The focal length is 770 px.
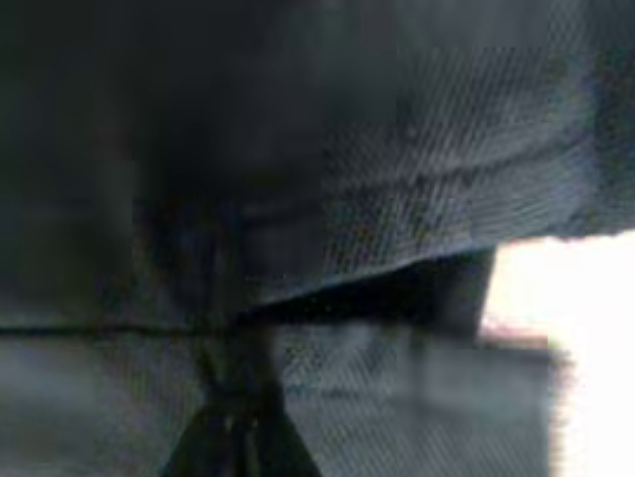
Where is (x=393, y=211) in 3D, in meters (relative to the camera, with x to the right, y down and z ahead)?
(0.011, -0.004, 0.114)

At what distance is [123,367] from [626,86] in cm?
9.4

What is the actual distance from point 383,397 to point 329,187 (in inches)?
1.50

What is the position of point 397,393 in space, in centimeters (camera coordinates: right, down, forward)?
(1.3, 2.5, 13.0)

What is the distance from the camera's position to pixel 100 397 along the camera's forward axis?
144mm

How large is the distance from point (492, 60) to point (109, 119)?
2.20 inches

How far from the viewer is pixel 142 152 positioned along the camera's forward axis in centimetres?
11.6

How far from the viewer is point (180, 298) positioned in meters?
0.127

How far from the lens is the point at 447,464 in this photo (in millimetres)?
137

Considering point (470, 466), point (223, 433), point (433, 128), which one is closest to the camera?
point (223, 433)

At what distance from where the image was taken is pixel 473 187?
0.111 m

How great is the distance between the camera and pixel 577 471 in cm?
13.6

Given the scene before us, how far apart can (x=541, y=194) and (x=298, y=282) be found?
0.126 ft

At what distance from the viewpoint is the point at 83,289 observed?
13.2cm

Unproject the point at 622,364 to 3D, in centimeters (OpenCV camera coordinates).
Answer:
(4.5, 1.9, 12.2)

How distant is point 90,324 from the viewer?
0.135 metres

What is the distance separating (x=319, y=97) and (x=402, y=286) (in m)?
0.033

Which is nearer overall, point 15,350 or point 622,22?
point 622,22

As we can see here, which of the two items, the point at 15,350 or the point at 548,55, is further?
the point at 15,350

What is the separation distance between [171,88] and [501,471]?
85 millimetres

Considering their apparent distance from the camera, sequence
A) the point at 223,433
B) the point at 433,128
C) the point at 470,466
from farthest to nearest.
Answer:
the point at 470,466, the point at 433,128, the point at 223,433

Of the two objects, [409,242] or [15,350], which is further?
[15,350]

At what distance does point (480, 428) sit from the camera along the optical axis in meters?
0.132
